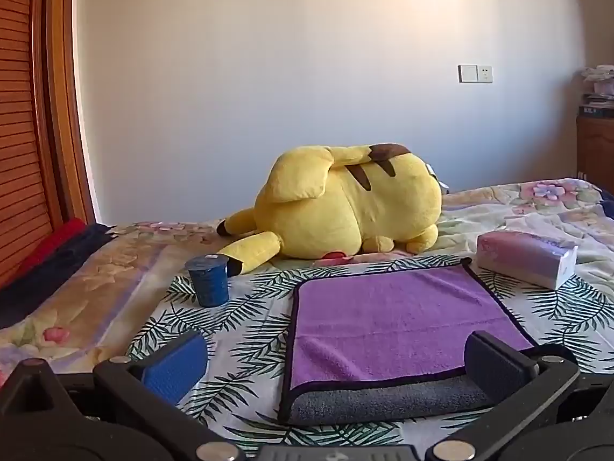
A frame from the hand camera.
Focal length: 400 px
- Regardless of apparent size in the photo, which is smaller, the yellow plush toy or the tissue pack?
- The tissue pack.
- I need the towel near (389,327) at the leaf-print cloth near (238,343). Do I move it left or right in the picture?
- Left.
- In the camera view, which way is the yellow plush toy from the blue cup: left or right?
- Right.
